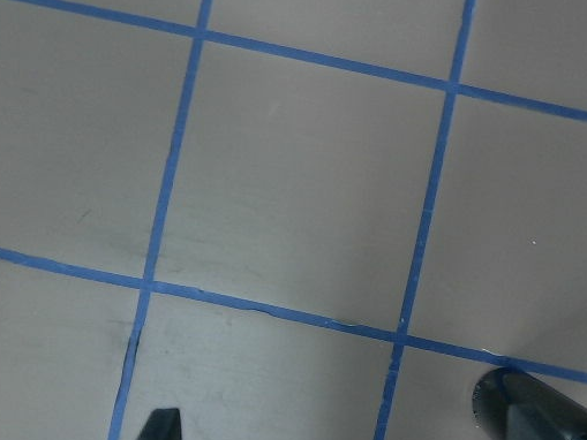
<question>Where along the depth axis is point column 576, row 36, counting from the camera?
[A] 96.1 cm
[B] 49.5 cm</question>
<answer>[B]</answer>
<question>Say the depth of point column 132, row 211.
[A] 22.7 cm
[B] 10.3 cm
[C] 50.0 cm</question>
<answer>[C]</answer>
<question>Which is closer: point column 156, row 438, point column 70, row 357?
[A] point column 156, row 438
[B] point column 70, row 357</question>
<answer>[A]</answer>
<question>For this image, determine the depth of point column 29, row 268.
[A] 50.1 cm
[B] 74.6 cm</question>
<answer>[A]</answer>
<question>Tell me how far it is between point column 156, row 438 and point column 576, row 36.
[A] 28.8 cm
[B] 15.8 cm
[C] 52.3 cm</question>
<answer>[C]</answer>
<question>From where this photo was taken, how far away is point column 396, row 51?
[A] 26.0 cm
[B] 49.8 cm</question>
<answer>[B]</answer>
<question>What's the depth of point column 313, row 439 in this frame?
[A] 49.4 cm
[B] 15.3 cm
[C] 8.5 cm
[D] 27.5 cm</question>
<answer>[A]</answer>
